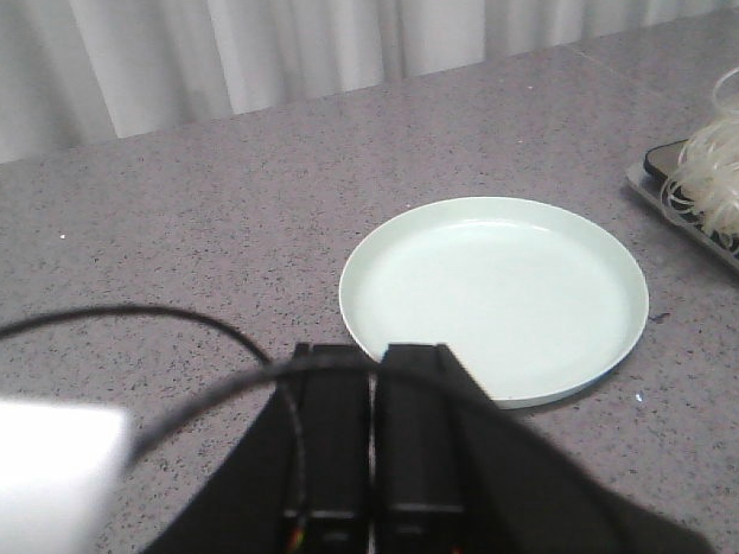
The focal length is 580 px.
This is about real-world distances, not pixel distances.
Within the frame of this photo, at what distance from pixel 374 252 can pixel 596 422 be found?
0.578 ft

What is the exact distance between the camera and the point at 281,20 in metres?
0.617

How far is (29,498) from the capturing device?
0.065 metres

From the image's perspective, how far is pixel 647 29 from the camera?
0.698 metres

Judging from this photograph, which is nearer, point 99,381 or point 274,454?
point 274,454

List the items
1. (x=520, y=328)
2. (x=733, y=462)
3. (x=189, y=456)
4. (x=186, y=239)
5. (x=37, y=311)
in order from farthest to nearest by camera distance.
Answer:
1. (x=186, y=239)
2. (x=37, y=311)
3. (x=520, y=328)
4. (x=189, y=456)
5. (x=733, y=462)

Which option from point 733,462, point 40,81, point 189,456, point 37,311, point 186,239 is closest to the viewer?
point 733,462

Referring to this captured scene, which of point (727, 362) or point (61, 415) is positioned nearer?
point (61, 415)

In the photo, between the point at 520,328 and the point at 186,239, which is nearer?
the point at 520,328

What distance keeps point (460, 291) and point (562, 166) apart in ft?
0.586

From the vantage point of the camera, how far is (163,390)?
0.346 meters

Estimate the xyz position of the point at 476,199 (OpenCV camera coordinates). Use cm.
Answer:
(7.8, -5.6, 42.3)

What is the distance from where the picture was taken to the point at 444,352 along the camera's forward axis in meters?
0.113

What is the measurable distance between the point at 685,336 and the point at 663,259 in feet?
0.227

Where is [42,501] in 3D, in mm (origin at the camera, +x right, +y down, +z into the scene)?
(-36, 24, 65)

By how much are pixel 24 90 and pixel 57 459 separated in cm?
64.3

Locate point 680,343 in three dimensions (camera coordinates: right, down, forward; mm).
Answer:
(173, 37, 328)

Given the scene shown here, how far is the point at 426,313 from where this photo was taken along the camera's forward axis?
14.29 inches

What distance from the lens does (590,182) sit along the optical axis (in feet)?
1.509

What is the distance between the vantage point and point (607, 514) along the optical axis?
67 mm

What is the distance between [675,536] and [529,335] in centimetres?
28.3

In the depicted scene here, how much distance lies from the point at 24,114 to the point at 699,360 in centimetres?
63.7

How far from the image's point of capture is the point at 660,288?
36.2 centimetres
